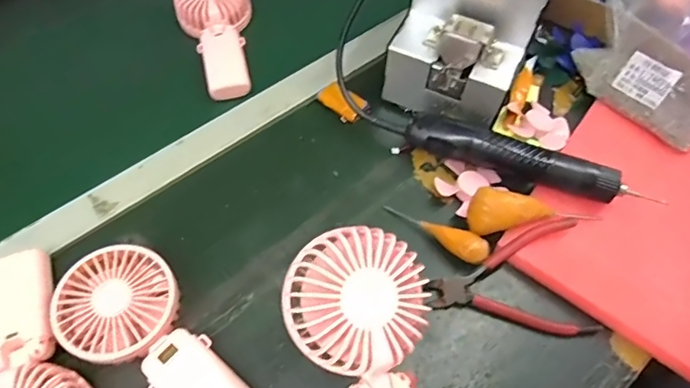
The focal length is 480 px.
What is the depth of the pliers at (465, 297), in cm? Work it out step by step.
Opposite edges: (425, 286), (602, 329)
Actual size across the view ≈ 16.2 cm
Apparent size = √((602 - 425)² + (329 - 286)²) = 182 px
Distance from the camera = focal length · actual size / apparent size = 480 · 16.2 / 182 = 42.7 cm
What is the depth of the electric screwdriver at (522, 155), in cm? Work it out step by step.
Opposite edges: (408, 125), (637, 195)
Actual size across the view ≈ 23.3 cm
Apparent size = √((637 - 408)² + (195 - 125)²) = 239 px
Distance from the camera = focal length · actual size / apparent size = 480 · 23.3 / 239 = 46.8 cm
